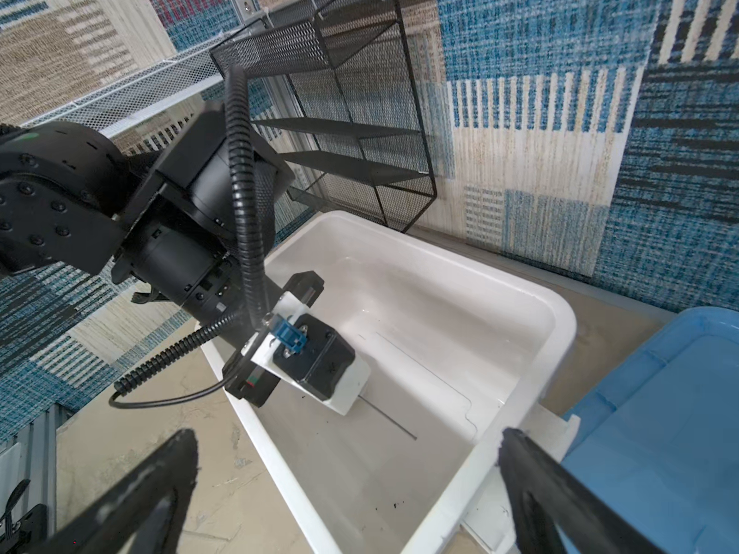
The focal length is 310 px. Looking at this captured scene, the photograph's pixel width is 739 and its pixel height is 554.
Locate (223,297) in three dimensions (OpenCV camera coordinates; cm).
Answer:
(-10.4, 1.4, 21.4)

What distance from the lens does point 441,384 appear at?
1.335 feet

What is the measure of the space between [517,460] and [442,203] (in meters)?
0.531

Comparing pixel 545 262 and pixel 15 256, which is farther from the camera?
pixel 545 262

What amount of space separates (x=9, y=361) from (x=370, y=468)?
686mm

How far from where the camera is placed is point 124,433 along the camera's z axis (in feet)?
1.634

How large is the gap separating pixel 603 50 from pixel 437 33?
190 millimetres

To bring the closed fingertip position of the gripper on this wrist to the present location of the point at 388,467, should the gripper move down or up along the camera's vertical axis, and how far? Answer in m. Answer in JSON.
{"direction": "down", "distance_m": 0.153}

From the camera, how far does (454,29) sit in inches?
15.35

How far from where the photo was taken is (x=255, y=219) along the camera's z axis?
0.140 meters

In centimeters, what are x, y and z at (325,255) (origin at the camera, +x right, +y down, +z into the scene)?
(-6.5, -3.0, 45.0)

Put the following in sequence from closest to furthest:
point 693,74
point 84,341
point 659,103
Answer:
point 693,74 → point 659,103 → point 84,341

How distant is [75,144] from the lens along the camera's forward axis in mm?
173

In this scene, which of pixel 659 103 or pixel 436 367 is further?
pixel 436 367

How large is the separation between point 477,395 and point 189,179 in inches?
14.41

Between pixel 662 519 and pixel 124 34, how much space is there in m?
0.907

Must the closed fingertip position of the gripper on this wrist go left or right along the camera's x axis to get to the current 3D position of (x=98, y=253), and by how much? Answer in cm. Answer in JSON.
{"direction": "left", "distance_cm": 15.2}

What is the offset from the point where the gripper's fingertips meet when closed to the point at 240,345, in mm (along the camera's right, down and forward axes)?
(-87, -3, 127)

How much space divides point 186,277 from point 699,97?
45.0 cm

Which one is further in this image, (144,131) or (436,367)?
(144,131)

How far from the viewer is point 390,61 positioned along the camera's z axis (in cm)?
47.9

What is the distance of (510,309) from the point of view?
0.933 feet

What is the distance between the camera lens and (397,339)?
0.470 metres

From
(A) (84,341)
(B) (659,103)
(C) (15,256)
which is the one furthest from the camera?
(A) (84,341)

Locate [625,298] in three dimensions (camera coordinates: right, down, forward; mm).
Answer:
(339, 27, 441)

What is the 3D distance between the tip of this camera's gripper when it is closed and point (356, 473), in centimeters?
31.7

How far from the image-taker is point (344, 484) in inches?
14.29
